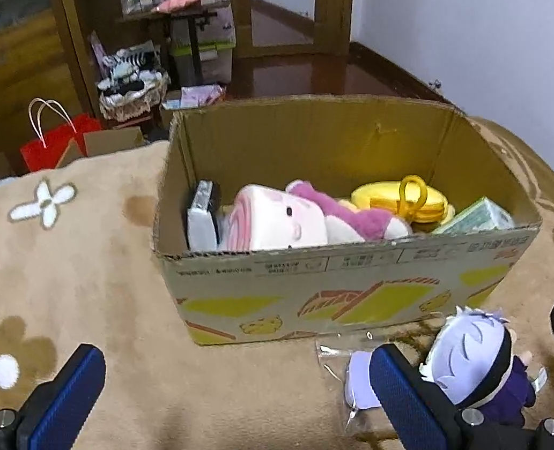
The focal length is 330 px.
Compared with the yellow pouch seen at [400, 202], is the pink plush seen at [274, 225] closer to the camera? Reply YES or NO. YES
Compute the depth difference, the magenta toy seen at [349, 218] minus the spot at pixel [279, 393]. approximately 0.035 m
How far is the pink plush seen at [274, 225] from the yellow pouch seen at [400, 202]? approximately 0.106 m
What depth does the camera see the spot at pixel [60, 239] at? approximately 0.285 m
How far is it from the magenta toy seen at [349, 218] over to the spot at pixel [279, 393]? approximately 0.132 m
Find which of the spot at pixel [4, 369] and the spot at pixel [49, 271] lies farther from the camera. the spot at pixel [49, 271]
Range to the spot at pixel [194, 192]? approximately 0.266 m
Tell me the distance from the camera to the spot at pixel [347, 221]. approximately 0.237 m
